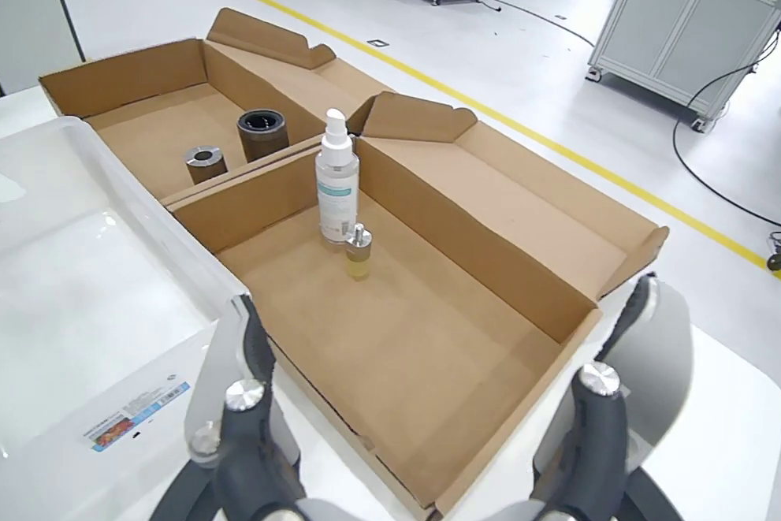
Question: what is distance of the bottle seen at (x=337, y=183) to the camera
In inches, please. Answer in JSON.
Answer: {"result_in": 13.8}

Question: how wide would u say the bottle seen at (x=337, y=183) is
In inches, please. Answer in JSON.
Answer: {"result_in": 1.6}

